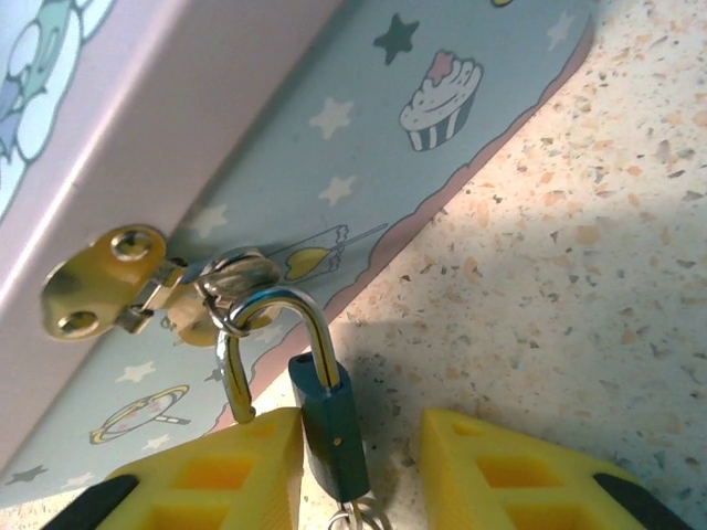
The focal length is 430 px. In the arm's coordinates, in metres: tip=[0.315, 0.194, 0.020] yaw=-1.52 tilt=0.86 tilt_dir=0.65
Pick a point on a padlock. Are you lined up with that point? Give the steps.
Padlock: pixel (329, 420)
Going straight down, the gripper lands at: (361, 430)
Offset right in the image ≈ 0.000 m
Offset up in the image ≈ 0.003 m
Image right, in the arm's axes = (cos(yaw), sin(yaw)) = (cos(-1.52), sin(-1.52)) = (0.051, -0.999)
Image up, in the arm's axes = (-sin(yaw), cos(yaw)) = (0.999, 0.051)
Move = offset right × image right + offset up × image up = 0.000 × (0.051, -0.999) + 0.003 × (0.999, 0.051) = (0.003, 0.000) m
Goal = tip + move = (0.315, 0.194) + (0.003, 0.000) = (0.318, 0.194) m
Length of the move = √(0.003² + 0.000²) = 0.003 m
Lined up (within 0.02 m)? 0.003 < 0.02, so yes
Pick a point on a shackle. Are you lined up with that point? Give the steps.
Shackle: pixel (289, 300)
Going straight down, the gripper lands at: (361, 430)
Offset right in the image ≈ 0.004 m
Offset up in the image ≈ 0.024 m
Image right, in the arm's axes = (cos(yaw), sin(yaw)) = (cos(-1.52), sin(-1.52)) = (0.051, -0.999)
Image up, in the arm's axes = (-sin(yaw), cos(yaw)) = (0.999, 0.051)
Move = offset right × image right + offset up × image up = 0.004 × (0.051, -0.999) + 0.024 × (0.999, 0.051) = (0.024, -0.003) m
Goal = tip + move = (0.315, 0.194) + (0.024, -0.003) = (0.339, 0.191) m
Length of the move = √(0.024² + (-0.003)²) = 0.024 m
Lined up (within 0.02 m)? 0.024 ≥ 0.02, so no
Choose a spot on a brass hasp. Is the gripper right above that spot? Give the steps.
Brass hasp: pixel (105, 282)
Going straight down, the gripper lands at: (361, 430)
Offset right in the image ≈ -0.008 m
Offset up in the image ≈ 0.024 m
Image right, in the arm's axes = (cos(yaw), sin(yaw)) = (cos(-1.52), sin(-1.52)) = (0.051, -0.999)
Image up, in the arm's axes = (-sin(yaw), cos(yaw)) = (0.999, 0.051)
Move = offset right × image right + offset up × image up = -0.008 × (0.051, -0.999) + 0.024 × (0.999, 0.051) = (0.024, 0.009) m
Goal = tip + move = (0.315, 0.194) + (0.024, 0.009) = (0.339, 0.203) m
Length of the move = √(0.024² + 0.009²) = 0.026 m
Lined up (within 0.02 m)? 0.026 ≥ 0.02, so no
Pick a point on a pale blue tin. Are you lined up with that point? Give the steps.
Pale blue tin: pixel (365, 144)
Going straight down, the gripper lands at: (361, 430)
Offset right in the image ≈ 0.019 m
Offset up in the image ≈ 0.049 m
Image right, in the arm's axes = (cos(yaw), sin(yaw)) = (cos(-1.52), sin(-1.52)) = (0.051, -0.999)
Image up, in the arm's axes = (-sin(yaw), cos(yaw)) = (0.999, 0.051)
Move = offset right × image right + offset up × image up = 0.019 × (0.051, -0.999) + 0.049 × (0.999, 0.051) = (0.050, -0.016) m
Goal = tip + move = (0.315, 0.194) + (0.050, -0.016) = (0.365, 0.178) m
Length of the move = √(0.050² + (-0.016)²) = 0.052 m
Lined up (within 0.02 m)? 0.052 ≥ 0.02, so no
